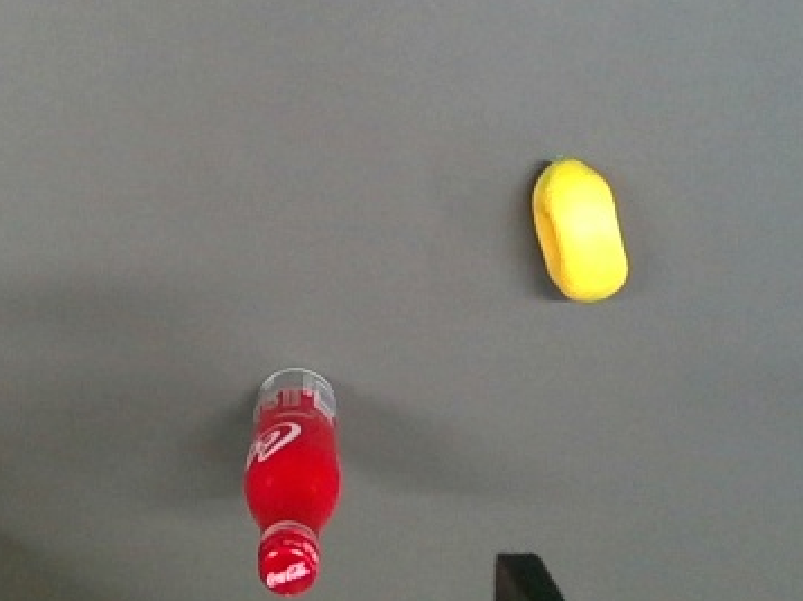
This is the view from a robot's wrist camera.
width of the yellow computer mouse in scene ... 46 millimeters
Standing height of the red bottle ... 181 millimeters
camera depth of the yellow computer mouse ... 491 millimeters
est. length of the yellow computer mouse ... 81 millimeters
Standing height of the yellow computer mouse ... 50 millimeters
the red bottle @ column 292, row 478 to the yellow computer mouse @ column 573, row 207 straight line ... 220 millimeters
